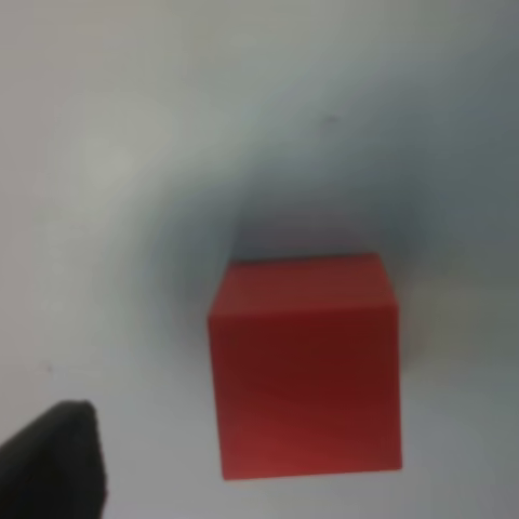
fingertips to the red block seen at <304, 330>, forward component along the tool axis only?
About 20 mm.

